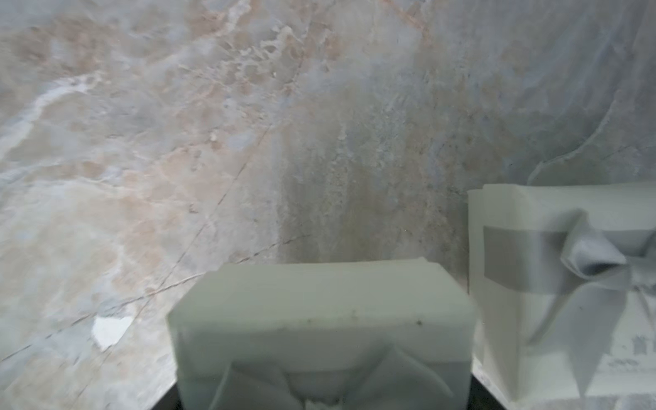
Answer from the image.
Of point (288, 49) and point (604, 271), the shallower in depth is point (604, 271).
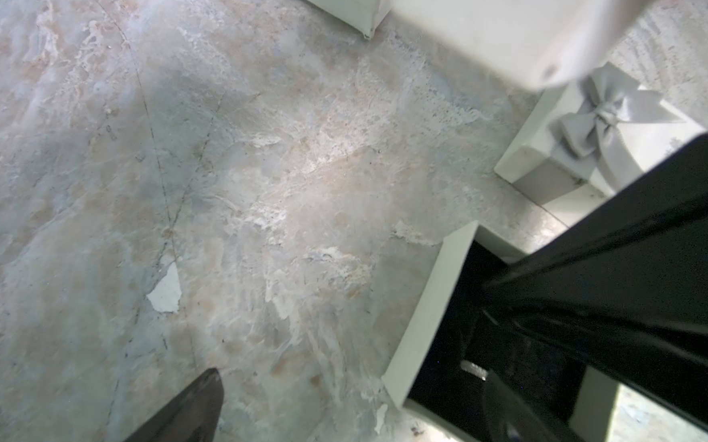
Of point (230, 86) and point (365, 295), the shallower in depth is point (365, 295).
